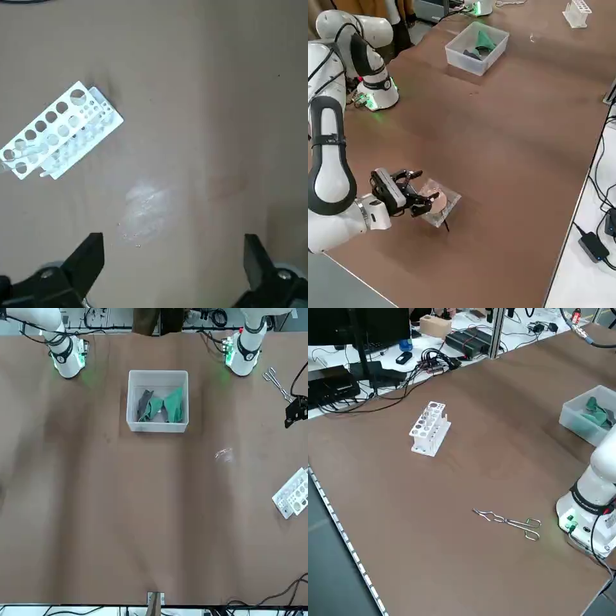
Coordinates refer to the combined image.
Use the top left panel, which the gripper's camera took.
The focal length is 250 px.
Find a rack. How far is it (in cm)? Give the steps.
Location: (59, 137)
Edges: (16, 175), (104, 97)
Size in the image = sqrt((104 - 16)^2 + (175 - 97)^2) = 118 px
True size: about 24.0 cm
Distance from the camera = focal length * true size / size in the image = 250 * 24.0 / 118 = 50.8 cm
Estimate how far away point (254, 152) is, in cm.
59.1
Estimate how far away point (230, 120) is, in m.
0.577
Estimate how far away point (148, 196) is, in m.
0.605
